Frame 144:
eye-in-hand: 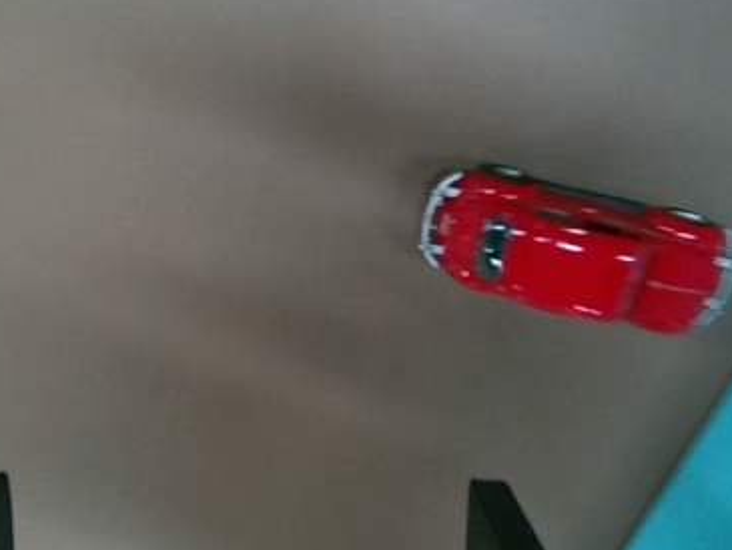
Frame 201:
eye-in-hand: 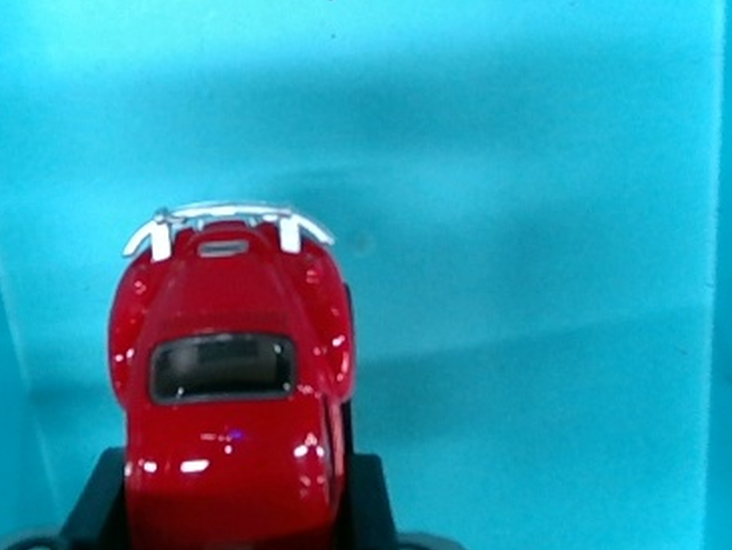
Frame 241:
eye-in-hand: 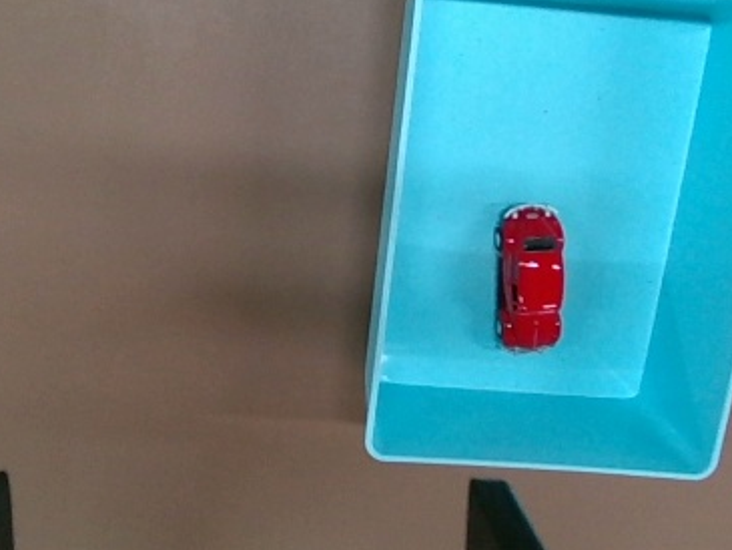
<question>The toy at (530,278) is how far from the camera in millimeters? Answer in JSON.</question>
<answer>{"value_mm": 556}</answer>
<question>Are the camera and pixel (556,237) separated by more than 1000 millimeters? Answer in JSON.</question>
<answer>{"value": false}</answer>
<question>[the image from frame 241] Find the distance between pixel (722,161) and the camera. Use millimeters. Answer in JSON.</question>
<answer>{"value_mm": 563}</answer>
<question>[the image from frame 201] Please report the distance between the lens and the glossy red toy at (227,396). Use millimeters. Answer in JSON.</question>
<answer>{"value_mm": 131}</answer>
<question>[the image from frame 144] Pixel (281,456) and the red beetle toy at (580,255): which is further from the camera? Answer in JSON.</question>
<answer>{"value": "pixel (281,456)"}</answer>
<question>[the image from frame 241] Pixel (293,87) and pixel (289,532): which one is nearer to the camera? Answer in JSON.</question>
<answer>{"value": "pixel (293,87)"}</answer>
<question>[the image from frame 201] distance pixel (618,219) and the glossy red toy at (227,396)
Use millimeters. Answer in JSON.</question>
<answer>{"value_mm": 159}</answer>
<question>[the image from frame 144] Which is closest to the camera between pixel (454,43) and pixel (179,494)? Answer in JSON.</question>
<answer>{"value": "pixel (454,43)"}</answer>
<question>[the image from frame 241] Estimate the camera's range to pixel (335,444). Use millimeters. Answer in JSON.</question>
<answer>{"value_mm": 636}</answer>
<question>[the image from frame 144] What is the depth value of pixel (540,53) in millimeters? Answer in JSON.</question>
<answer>{"value_mm": 290}</answer>
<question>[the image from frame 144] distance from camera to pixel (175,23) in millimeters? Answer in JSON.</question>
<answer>{"value_mm": 292}</answer>
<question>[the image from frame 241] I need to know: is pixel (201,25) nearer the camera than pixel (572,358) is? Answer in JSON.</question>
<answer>{"value": true}</answer>
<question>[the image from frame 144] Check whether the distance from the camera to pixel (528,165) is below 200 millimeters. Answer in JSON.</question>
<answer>{"value": false}</answer>
